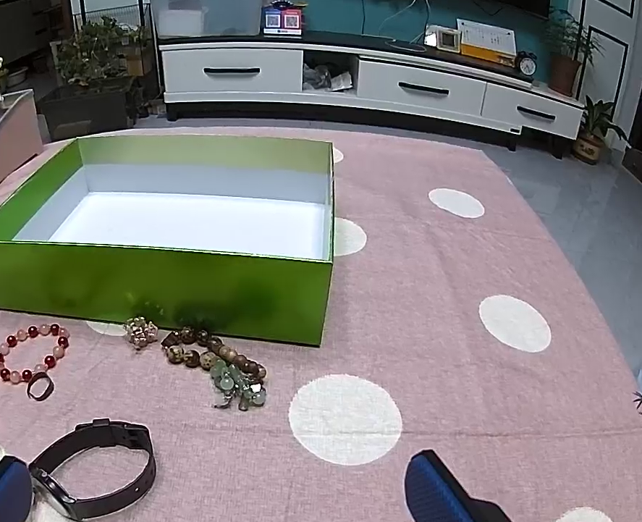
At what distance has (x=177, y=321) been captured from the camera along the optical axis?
30.5 centimetres

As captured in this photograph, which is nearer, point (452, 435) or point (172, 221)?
point (452, 435)

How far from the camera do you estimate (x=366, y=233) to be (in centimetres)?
44.5

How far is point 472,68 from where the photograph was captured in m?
1.82

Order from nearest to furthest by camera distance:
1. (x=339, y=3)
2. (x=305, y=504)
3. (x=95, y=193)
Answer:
(x=305, y=504) → (x=95, y=193) → (x=339, y=3)

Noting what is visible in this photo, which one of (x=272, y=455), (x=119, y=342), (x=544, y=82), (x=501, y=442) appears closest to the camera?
(x=272, y=455)

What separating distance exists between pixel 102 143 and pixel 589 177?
236.8 cm

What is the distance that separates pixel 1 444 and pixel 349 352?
250 mm

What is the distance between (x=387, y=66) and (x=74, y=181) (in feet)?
5.56

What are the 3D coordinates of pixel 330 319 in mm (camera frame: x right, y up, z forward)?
(7, -44, 341)

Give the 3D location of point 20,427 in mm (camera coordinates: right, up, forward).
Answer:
(-191, -105, 225)

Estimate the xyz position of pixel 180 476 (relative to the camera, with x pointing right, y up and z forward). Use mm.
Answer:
(-76, -121, 222)

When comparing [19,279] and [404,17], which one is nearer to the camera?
[19,279]

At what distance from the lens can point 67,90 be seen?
66.11 inches

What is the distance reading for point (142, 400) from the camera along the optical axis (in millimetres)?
259

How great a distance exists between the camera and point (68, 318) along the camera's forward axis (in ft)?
1.01

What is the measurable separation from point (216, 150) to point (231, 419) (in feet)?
0.93

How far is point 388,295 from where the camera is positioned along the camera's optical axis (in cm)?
37.2

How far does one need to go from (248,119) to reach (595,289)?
5.109 feet

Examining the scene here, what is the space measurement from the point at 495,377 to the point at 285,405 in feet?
0.53

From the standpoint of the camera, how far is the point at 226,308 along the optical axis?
0.30 metres

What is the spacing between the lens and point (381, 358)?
31.6 centimetres

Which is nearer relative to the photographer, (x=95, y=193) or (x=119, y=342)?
(x=119, y=342)
